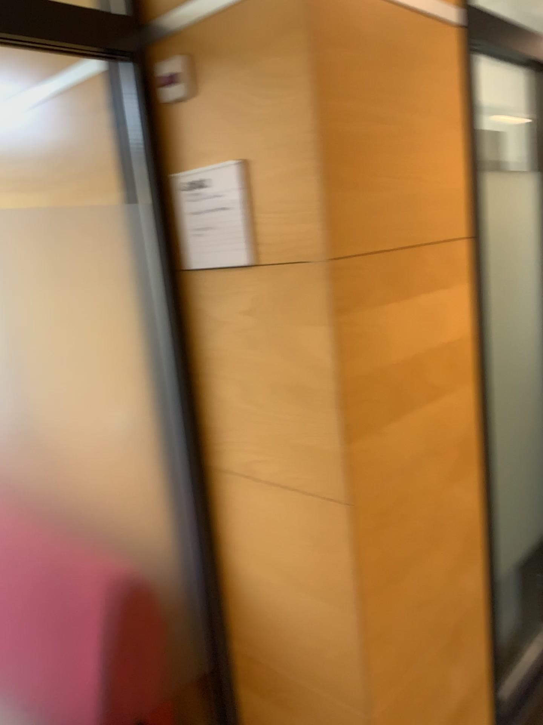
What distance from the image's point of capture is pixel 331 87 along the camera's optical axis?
1.14 metres

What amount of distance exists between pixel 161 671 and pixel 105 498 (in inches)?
20.0

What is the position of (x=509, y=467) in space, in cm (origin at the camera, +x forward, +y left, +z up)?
(188, -74, -35)

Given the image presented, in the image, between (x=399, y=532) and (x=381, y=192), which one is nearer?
(x=381, y=192)

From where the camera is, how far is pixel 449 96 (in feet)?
4.87

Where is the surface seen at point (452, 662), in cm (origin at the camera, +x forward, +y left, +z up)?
(165, -50, -84)

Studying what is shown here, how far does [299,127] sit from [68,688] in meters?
1.35

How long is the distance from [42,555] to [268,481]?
0.51m

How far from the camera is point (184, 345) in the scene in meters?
1.49

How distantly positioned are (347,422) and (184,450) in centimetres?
49

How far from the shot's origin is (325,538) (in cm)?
131

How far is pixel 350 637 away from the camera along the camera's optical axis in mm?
1314

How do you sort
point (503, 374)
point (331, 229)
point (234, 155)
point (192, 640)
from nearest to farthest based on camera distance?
point (331, 229) → point (234, 155) → point (192, 640) → point (503, 374)

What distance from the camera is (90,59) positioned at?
1.45 m

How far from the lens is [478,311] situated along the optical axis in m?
1.79

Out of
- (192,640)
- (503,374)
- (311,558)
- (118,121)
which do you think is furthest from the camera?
(503,374)

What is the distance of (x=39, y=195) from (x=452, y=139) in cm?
118

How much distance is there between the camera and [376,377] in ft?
4.30

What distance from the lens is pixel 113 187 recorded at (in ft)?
5.04

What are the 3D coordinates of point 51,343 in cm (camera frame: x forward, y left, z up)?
(128, 46, 2)

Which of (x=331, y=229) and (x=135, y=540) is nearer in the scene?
(x=331, y=229)

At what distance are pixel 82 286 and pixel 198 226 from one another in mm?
287

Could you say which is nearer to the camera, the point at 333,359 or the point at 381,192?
the point at 333,359
